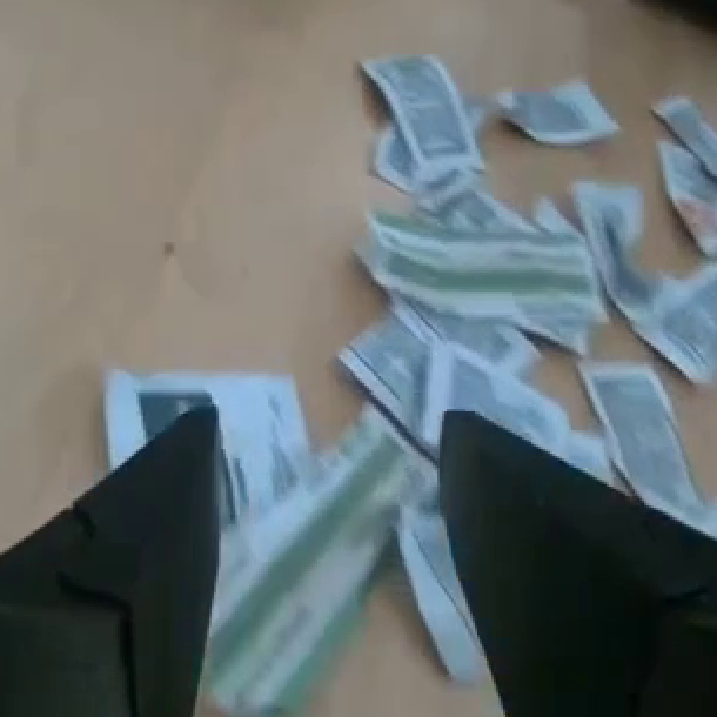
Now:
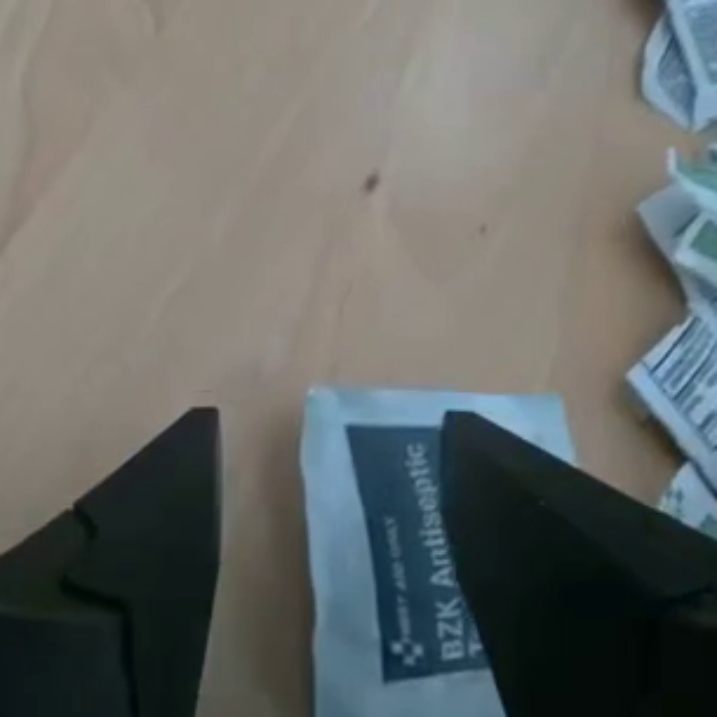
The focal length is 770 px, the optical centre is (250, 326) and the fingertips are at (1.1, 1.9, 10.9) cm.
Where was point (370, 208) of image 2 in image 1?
[167, 263]
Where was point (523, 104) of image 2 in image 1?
[279, 187]
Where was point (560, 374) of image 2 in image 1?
[294, 357]
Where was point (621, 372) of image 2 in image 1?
[335, 354]
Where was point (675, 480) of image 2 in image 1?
[363, 416]
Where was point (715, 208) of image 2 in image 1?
[412, 243]
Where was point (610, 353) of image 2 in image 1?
[329, 342]
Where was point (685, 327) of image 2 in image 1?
[385, 323]
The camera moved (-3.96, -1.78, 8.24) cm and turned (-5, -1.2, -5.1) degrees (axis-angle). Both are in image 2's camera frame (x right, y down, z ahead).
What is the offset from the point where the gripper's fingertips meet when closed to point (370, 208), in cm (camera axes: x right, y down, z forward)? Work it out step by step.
Same point in image 1: (167, 263)
Lens distortion: small
Without the rotation = (167, 263) rotated by (5, 1.2, 5.1) degrees = (191, 188)
Disparity in x = 191 − 370 = -179 px
Pixels from centre = 191 − 250 = -59 px
Depth = (focal length × move right − pixels from centre × move ahead) / disparity = (770 × (-3.96) − (-59) × 8.24) / (-179) = (-3049.2 − (-486.16)) / (-179) = -2563.04 / (-179) = 14.3 cm
Right of the camera = (x − centre x) × depth / focal length = (370 − 250) × 14.3 / 770 = 2.2 cm
Down from the camera = (y − centre y) × depth / focal length = (208 − 326) × 14.3 / 770 = -2.2 cm
From the fingertips = (right, down, depth) − fingertips = (2.2, -2.2, 14.3) − (1.1, 1.9, 10.9) = (1.1, -4.1, 3.4) cm
Is that point where the fingertips would close? no
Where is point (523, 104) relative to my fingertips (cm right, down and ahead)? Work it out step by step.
Same point in image 1: (279, 187)
Lens distortion: small
Without the rotation = (279, 187) rotated by (5, 1.2, 5.1) degrees = (311, 120)
Disparity in x = 311 − 523 = -212 px
Pixels from centre = 311 − 250 = 61 px
Depth = (focal length × move right − pixels from centre × move ahead) / disparity = (770 × (-3.96) − 61 × 8.24) / (-212) = (-3049.2 − 502.64) / (-212) = -3551.84 / (-212) = 16.8 cm
Right of the camera = (x − centre x) × depth / focal length = (523 − 250) × 16.8 / 770 = 6.0 cm
Down from the camera = (y − centre y) × depth / focal length = (104 − 326) × 16.8 / 770 = -4.8 cm
From the fingertips = (right, down, depth) − fingertips = (6.0, -4.8, 16.8) − (1.1, 1.9, 10.9) = (4.9, -6.7, 5.9) cm
Is that point where the fingertips would close? no
